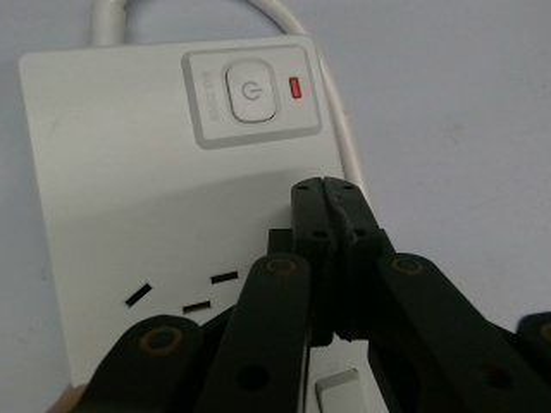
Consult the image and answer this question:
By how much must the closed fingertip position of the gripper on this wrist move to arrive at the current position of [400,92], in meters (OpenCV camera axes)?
(0.034, -0.048, 0.037)

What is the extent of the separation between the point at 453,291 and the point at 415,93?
0.107m

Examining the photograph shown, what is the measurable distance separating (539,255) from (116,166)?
17.1 centimetres

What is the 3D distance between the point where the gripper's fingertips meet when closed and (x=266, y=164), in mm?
24

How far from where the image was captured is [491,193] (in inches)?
6.05

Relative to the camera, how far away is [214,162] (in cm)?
10.9

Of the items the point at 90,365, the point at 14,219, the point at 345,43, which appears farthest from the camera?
the point at 345,43

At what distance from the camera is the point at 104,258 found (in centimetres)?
10.1

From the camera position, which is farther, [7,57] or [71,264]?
[7,57]

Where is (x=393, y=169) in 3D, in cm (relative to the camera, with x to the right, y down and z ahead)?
(4.6, -1.5, 14.4)

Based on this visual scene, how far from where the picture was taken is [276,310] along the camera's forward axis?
2.45 inches

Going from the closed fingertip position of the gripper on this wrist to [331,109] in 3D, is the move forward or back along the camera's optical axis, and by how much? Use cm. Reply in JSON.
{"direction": "forward", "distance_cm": 2.7}

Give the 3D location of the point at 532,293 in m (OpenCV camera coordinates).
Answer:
(0.111, 0.038, 0.154)

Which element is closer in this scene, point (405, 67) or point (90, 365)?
point (90, 365)

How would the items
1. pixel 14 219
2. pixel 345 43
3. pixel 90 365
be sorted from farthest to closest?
1. pixel 345 43
2. pixel 14 219
3. pixel 90 365

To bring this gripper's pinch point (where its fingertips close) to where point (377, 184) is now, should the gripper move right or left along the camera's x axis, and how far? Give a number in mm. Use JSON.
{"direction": "right", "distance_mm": 23}

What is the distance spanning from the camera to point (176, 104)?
109 millimetres

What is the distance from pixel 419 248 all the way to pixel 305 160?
0.064 metres

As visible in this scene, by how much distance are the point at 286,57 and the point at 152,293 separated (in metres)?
0.079

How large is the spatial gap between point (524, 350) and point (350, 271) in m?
0.033

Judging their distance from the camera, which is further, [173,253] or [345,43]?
[345,43]

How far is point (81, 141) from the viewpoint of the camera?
10.3 cm

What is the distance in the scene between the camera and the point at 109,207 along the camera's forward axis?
0.336 feet

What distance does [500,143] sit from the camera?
15.7 centimetres

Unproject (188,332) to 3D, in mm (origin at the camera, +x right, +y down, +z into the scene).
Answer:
(-14, 20, 61)

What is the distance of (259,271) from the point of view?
0.072 m
